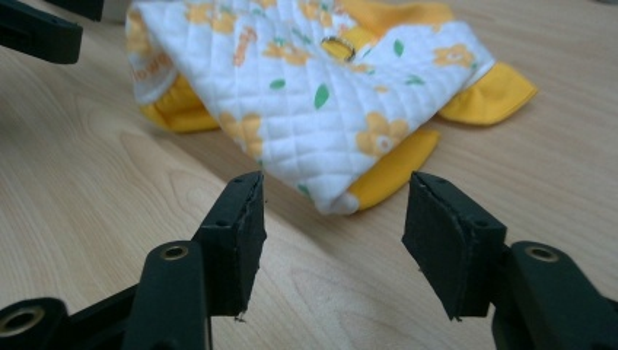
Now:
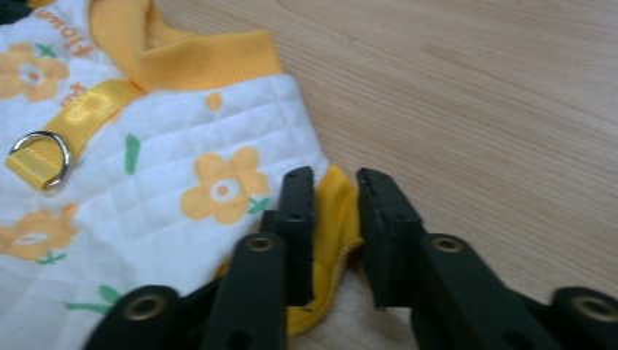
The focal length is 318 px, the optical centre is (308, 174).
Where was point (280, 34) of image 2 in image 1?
hidden
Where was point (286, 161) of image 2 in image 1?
[430, 107]
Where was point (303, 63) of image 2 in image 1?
hidden
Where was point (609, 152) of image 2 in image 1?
out of view
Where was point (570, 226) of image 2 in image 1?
[608, 160]
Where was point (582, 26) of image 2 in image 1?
out of view
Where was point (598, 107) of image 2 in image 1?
out of view
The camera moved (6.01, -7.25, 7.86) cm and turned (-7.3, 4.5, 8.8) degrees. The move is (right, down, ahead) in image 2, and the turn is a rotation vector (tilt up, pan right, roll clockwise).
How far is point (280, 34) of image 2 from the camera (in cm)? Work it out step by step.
In image 1: hidden, so can't triangulate
Depth by eye ≈ 16.6 cm
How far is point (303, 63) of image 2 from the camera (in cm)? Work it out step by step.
In image 1: hidden, so can't triangulate
Depth by eye ≈ 15.4 cm
